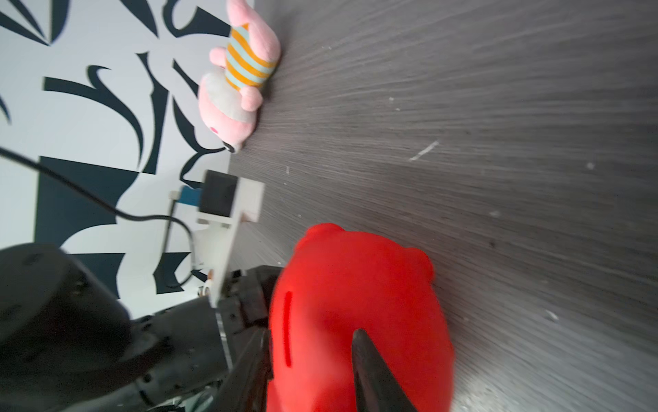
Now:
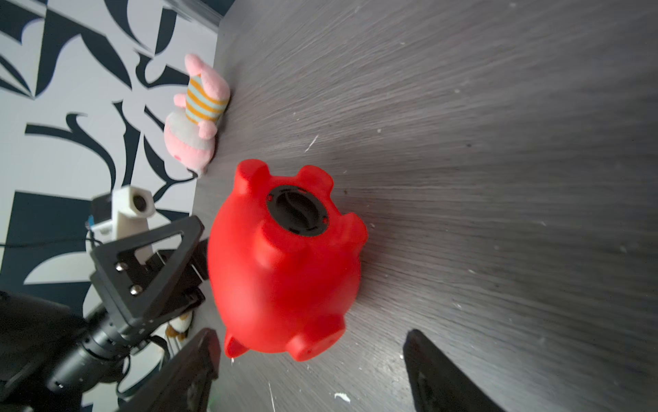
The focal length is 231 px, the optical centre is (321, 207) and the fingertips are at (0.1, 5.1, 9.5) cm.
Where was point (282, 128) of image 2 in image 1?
[366, 117]
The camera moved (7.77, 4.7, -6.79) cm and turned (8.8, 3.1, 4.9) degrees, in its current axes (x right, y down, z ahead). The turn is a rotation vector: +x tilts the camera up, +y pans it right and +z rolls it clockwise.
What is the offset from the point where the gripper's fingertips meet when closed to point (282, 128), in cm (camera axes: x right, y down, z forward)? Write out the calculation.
In image 1: (366, 117)
Lens distortion: small
Corrected for the turn = (366, 117) rotated by (-8.8, -3.1, -4.9) degrees = (345, 154)
Parallax in x = 345 − 282 = 63 px
Pixels from centre = 345 − 321 = 24 px
Depth = (focal length × move right − pixels from centre × move ahead) / parallax = (231 × 7.77 − 24 × (-6.79)) / 63 = (1794.87 − (-162.96)) / 63 = 1957.83 / 63 = 31.1 cm
Right of the camera ≈ -5.2 cm
Down from the camera ≈ -9.8 cm
Offset = (right, down, depth) − fingertips = (-5.2, -9.8, 31.1) − (0.1, 5.1, 9.5) = (-5.3, -14.9, 21.6) cm
Between the fingers? no
